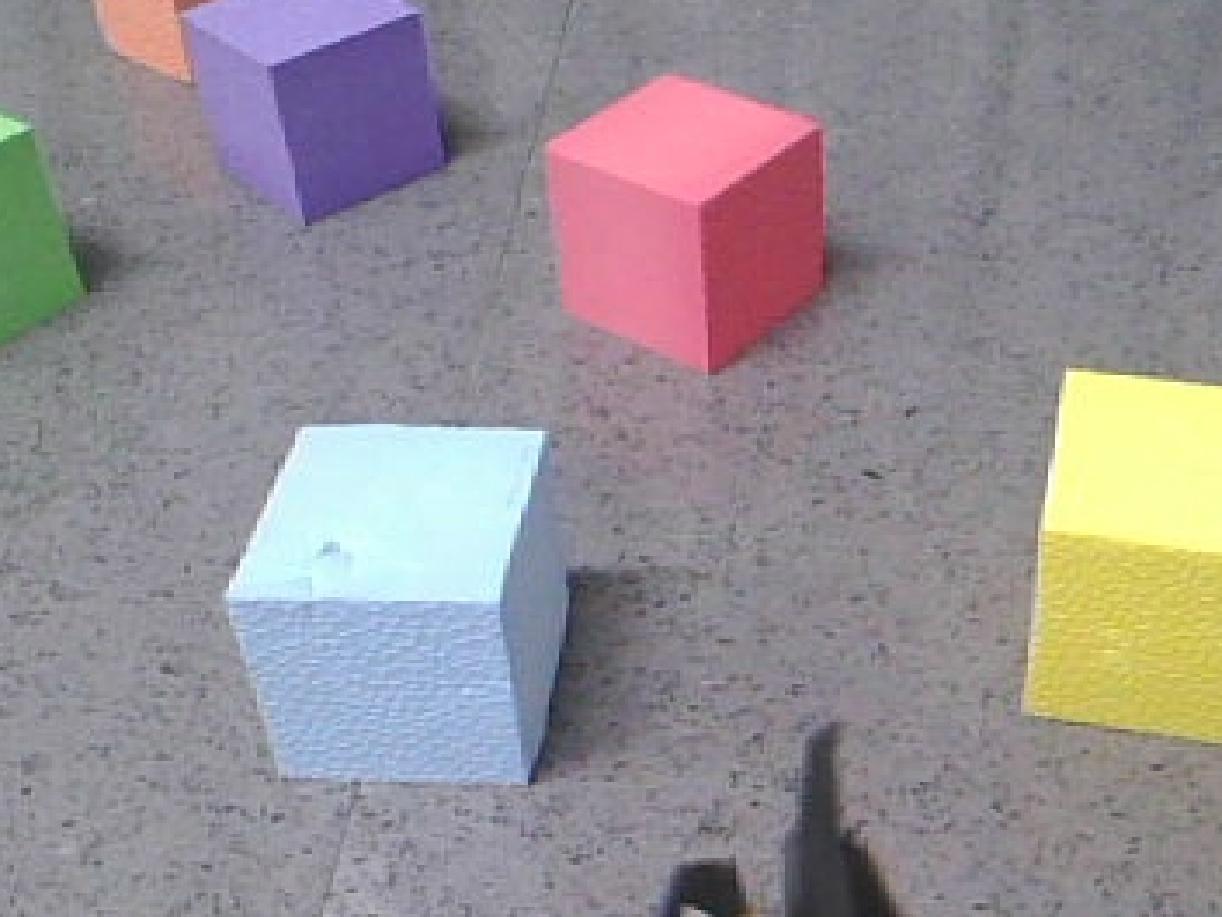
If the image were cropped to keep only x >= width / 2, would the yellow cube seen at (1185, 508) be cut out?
no
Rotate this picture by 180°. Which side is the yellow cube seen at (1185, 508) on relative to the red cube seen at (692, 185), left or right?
left
